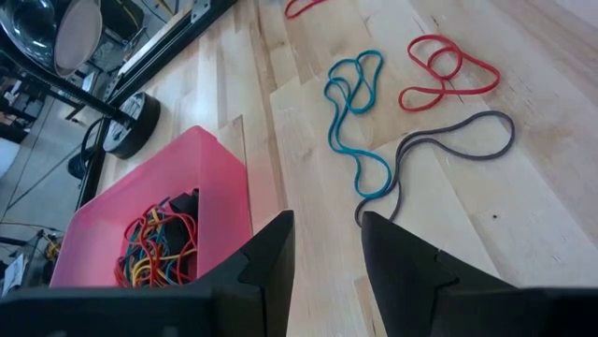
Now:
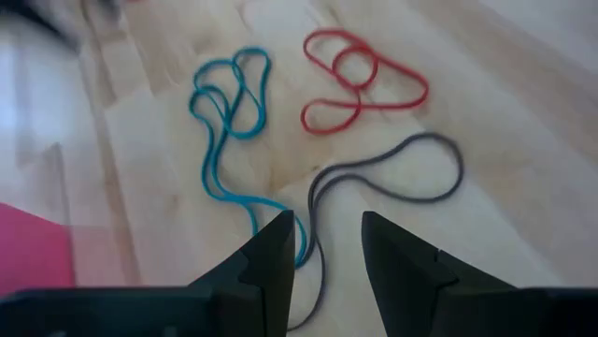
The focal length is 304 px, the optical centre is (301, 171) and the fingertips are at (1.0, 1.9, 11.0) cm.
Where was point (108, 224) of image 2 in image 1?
[269, 165]
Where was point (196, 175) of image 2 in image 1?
[325, 136]
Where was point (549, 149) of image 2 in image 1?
[593, 123]
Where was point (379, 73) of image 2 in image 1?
[462, 67]
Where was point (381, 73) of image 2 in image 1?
[464, 67]
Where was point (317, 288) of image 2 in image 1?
[393, 208]
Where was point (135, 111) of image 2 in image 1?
[289, 95]
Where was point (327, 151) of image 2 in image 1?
[414, 122]
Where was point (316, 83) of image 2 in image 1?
[413, 75]
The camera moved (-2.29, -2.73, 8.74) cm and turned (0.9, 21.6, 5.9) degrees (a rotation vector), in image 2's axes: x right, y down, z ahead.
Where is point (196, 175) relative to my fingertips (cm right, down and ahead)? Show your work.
In image 1: (325, 136)
Lens distortion: small
With the camera's turn undone = (325, 136) rotated by (-0.9, -21.6, -5.9) degrees = (204, 143)
Disparity in y = 143 - 175 = -32 px
Pixels from centre = 143 - 171 = -28 px
Depth = (focal length * move down - pixels from centre * move ahead) / disparity = (304 * (-2.73) - (-28) * 8.74) / (-32) = (-829.92 - (-244.72)) / (-32) = -585.2 / (-32) = 18.3 cm
Right of the camera = (x - centre x) * depth / focal length = (196 - 301) * 18.3 / 304 = -6.3 cm
Down from the camera = (y - centre y) * depth / focal length = (175 - 171) * 18.3 / 304 = 0.2 cm
Offset = (right, down, depth) - fingertips = (-6.3, 0.2, 18.3) - (1.0, 1.9, 11.0) = (-7.3, -1.7, 7.3) cm
If I closed now, would that point be between the fingertips? no
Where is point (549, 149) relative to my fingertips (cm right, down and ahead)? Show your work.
In image 1: (593, 123)
Lens distortion: small
With the camera's turn undone = (593, 123) rotated by (-0.9, -21.6, -5.9) degrees = (421, 120)
Disparity in x = 421 - 549 = -128 px
Pixels from centre = 421 - 301 = 120 px
Depth = (focal length * move right - pixels from centre * move ahead) / disparity = (304 * (-2.29) - 120 * 8.74) / (-128) = (-696.16 - 1048.8) / (-128) = -1744.96 / (-128) = 13.6 cm
Right of the camera: about 11.3 cm
Down from the camera: about -1.0 cm
Offset = (right, down, depth) - fingertips = (11.3, -1.0, 13.6) - (1.0, 1.9, 11.0) = (10.3, -2.9, 2.6) cm
If I closed now, would that point be between the fingertips? no
